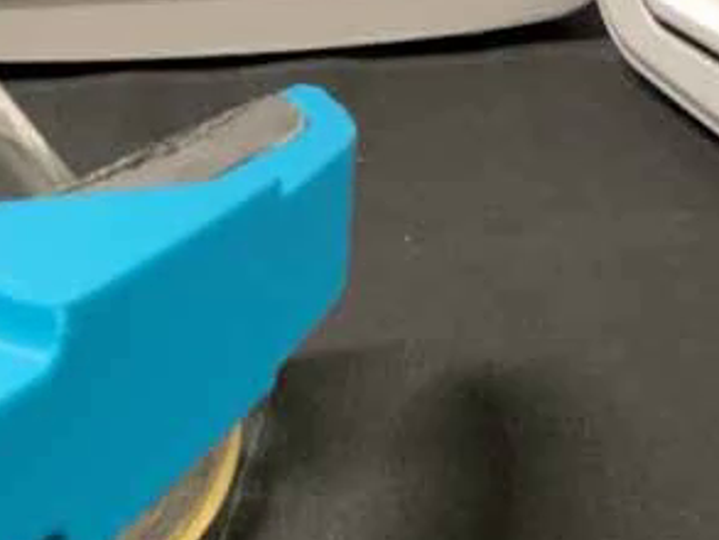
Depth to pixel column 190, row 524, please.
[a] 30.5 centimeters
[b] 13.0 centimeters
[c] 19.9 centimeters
c
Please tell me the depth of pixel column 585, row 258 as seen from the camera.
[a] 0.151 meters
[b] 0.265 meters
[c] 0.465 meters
b
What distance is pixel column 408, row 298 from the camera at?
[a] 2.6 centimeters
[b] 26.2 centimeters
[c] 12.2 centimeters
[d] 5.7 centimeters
b
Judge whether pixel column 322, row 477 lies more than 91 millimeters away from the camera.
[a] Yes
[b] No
a
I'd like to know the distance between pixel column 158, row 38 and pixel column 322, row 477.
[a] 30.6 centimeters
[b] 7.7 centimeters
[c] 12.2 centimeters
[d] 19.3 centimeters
d
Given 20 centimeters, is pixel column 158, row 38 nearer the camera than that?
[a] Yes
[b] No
b
